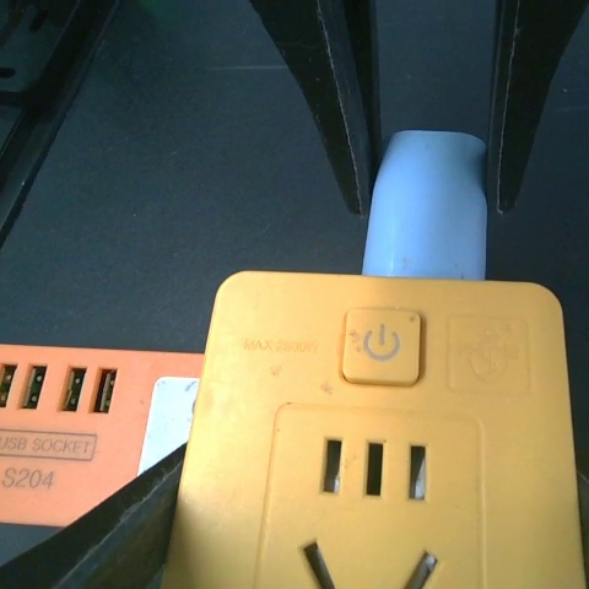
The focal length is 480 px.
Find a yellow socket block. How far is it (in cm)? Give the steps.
Position in the image: (381, 444)
Opposite edges: (193, 430), (571, 430)
Apparent span = 571 - 193 = 378 px
Physical span ~ 5.8 cm
Depth = focal length * physical span / apparent span = 480 * 5.8 / 378 = 7.4 cm
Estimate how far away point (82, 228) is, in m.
0.199
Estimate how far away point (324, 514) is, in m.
0.069
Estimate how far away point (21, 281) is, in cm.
19.1
